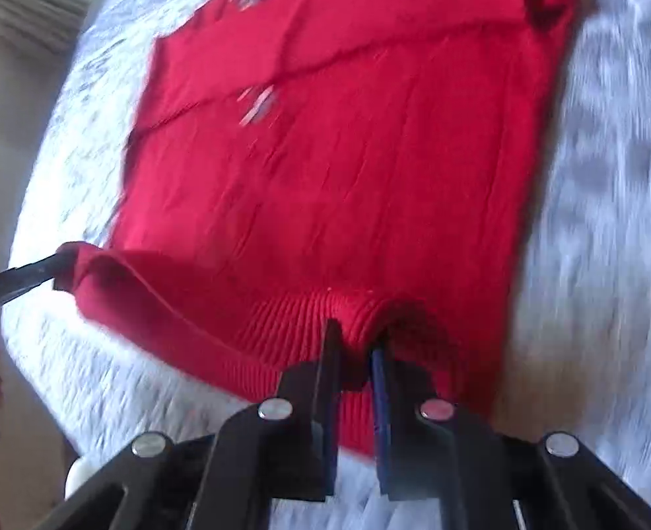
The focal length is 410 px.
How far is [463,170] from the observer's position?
19.9cm

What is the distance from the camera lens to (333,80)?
0.274m

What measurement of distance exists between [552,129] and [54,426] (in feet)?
4.825

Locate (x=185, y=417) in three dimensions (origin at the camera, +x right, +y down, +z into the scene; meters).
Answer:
(-0.115, 0.125, 0.301)

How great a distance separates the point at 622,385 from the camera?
0.133 m

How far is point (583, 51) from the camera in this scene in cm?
16.6

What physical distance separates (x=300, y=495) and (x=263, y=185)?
246mm

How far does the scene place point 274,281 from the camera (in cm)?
26.1

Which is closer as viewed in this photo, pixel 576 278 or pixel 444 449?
pixel 444 449

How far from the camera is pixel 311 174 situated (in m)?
0.264

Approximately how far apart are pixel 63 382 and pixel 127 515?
0.529 metres

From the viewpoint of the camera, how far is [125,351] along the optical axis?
14.63 inches

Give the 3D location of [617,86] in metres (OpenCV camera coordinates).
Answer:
(0.147, -0.088, 0.151)

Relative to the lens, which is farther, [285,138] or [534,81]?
[285,138]

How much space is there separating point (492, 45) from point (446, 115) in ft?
0.179

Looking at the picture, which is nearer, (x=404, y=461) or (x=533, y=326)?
(x=404, y=461)

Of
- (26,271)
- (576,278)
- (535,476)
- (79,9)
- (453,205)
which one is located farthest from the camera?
(79,9)

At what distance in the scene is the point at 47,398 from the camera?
1.625 ft

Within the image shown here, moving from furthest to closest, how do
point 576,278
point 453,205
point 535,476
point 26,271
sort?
point 26,271, point 453,205, point 576,278, point 535,476

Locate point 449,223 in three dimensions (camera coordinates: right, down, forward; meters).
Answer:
(0.062, -0.021, 0.198)

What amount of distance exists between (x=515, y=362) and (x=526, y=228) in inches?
2.49

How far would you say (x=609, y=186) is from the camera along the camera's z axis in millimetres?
151

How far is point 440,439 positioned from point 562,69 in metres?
0.202
